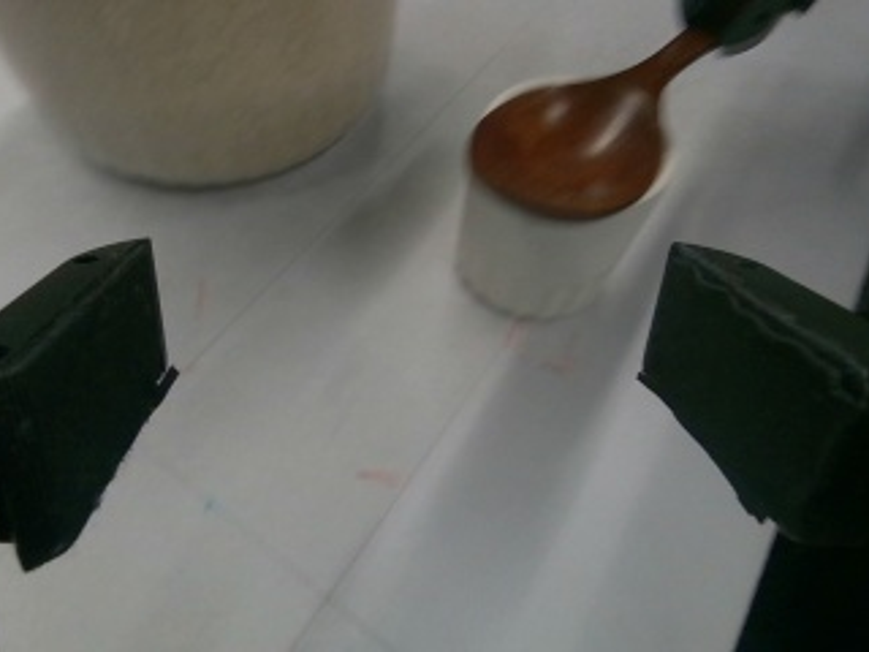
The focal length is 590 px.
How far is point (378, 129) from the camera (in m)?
0.289
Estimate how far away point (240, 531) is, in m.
0.193
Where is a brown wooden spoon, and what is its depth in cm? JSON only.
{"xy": [577, 145], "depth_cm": 19.1}
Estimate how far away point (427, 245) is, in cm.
25.4
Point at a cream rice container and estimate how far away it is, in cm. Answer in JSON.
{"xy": [199, 82], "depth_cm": 20.1}
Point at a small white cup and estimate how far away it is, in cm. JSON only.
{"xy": [530, 256], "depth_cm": 20.1}
